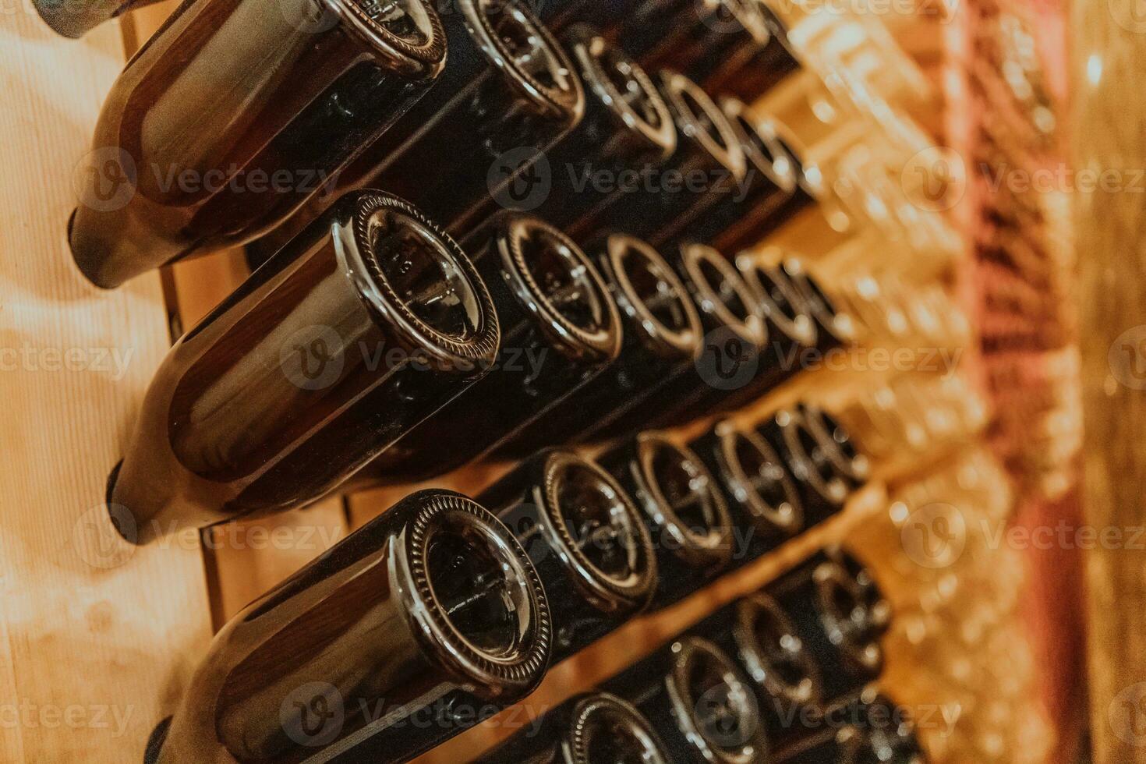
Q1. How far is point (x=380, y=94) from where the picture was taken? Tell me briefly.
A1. About 625 millimeters from the camera.

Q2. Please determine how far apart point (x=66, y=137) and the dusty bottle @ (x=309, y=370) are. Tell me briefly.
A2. 184 millimeters

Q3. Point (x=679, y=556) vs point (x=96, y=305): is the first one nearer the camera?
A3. No.

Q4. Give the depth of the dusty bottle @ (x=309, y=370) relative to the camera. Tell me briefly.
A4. Roughly 607 millimeters from the viewpoint.

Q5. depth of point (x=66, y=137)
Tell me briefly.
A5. About 690 millimeters.

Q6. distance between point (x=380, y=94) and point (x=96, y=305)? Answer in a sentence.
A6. It comes to 176 millimeters.

